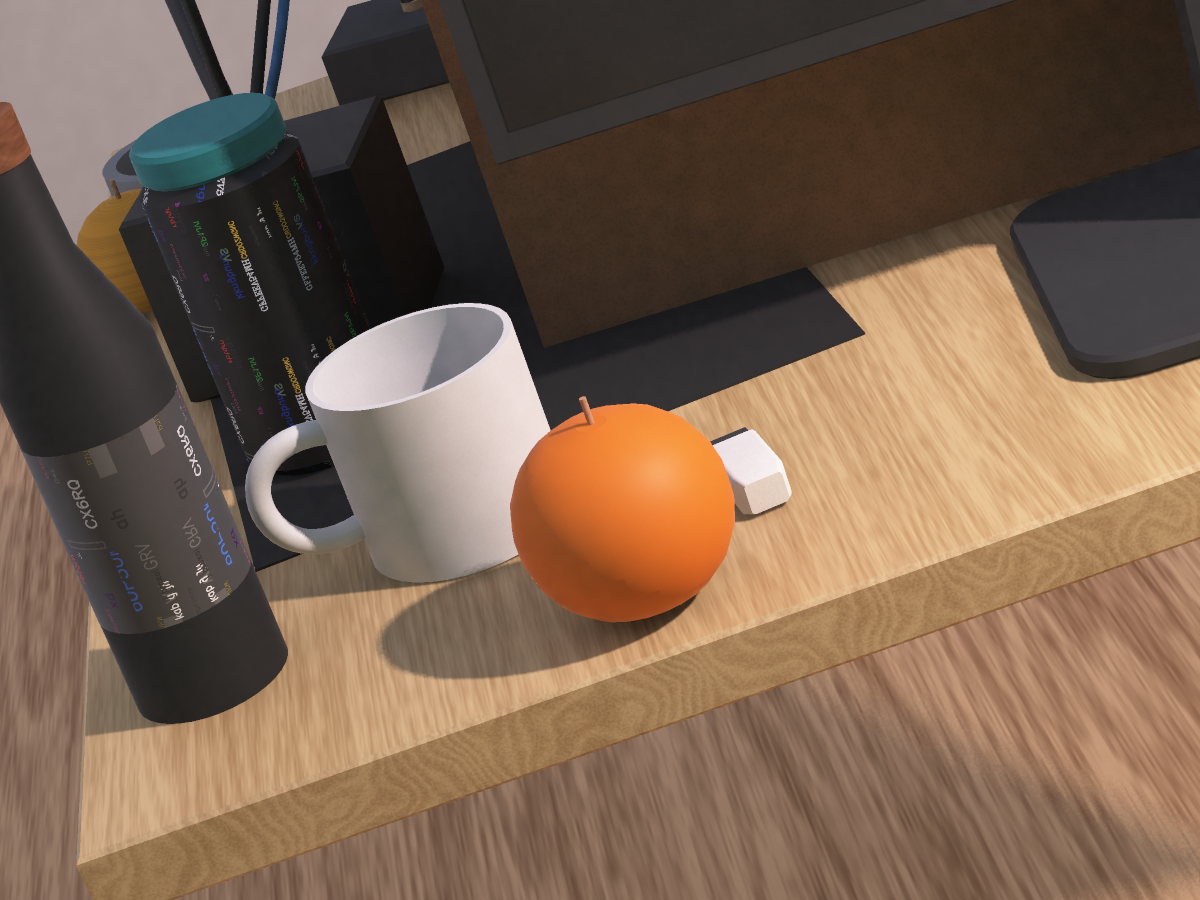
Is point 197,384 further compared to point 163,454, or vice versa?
point 197,384

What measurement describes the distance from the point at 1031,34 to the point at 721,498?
1.032ft

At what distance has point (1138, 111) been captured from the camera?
1222mm

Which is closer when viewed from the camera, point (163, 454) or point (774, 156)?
point (163, 454)

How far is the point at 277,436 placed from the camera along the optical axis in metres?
1.087

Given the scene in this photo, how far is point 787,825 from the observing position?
208.6 centimetres

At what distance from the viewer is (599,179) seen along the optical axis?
48.18 inches

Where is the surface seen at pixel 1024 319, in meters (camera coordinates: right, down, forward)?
(0.167, -0.051, 1.136)

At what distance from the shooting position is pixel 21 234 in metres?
0.988

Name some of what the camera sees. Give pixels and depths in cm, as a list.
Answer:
- mug (416, 447): 106.5 cm
- jar (249, 260): 116.7 cm

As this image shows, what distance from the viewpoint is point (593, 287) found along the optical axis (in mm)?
1245

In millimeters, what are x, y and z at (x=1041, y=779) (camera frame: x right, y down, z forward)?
(312, 233, 2038)

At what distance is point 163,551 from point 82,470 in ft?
0.138

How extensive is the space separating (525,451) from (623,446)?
0.352ft

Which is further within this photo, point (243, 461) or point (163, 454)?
point (243, 461)

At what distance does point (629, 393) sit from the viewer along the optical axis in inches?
46.73

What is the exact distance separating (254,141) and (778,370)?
0.755 feet

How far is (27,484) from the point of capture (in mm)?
3097
